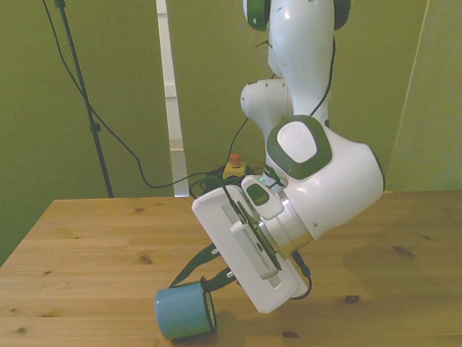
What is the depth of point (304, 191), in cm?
52.8
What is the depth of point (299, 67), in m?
0.66
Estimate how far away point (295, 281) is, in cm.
55.9
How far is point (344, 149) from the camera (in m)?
0.53
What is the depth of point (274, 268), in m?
0.56
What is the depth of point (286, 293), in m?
0.56
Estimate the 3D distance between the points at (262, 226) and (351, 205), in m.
0.12
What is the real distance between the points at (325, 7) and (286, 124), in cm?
21.6
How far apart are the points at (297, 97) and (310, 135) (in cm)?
19.3
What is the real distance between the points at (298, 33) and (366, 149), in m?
0.24
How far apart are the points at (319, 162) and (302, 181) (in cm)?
3.3
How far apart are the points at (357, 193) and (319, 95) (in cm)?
25.0
